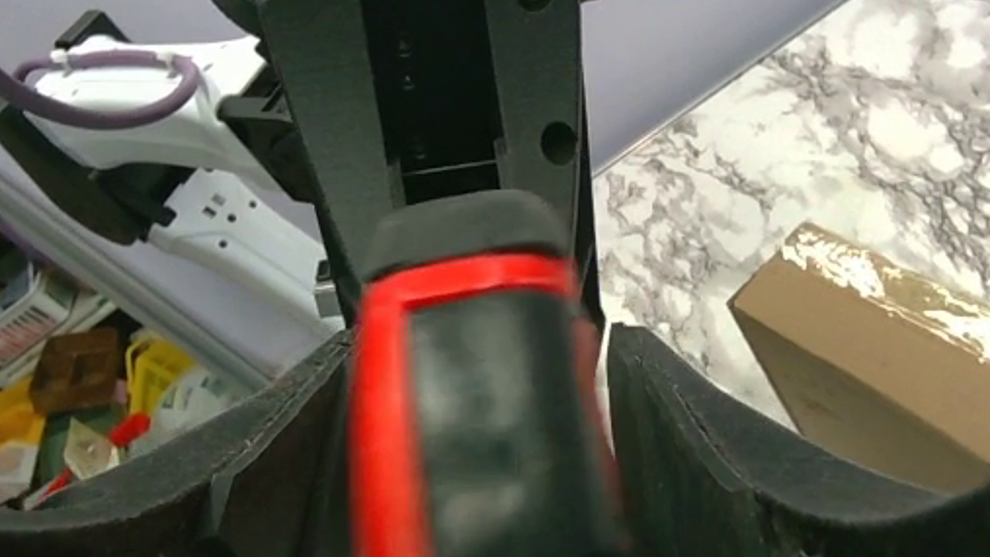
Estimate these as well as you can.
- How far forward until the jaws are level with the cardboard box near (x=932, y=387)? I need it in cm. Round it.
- 8 cm
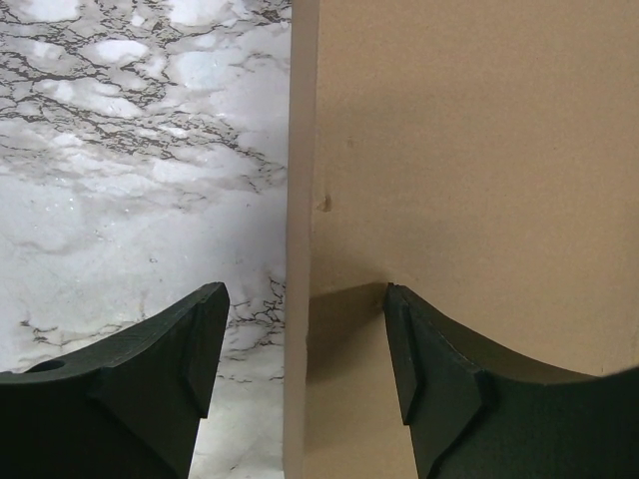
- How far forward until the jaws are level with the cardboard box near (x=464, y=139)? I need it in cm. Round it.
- 4 cm
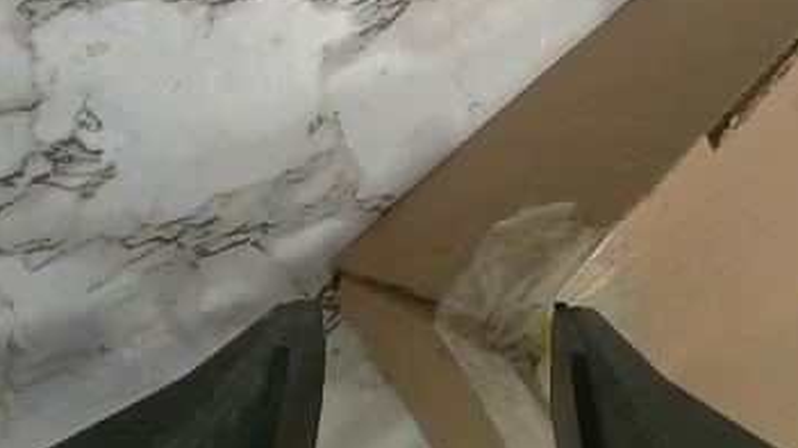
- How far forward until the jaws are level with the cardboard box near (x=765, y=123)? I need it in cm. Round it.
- 6 cm
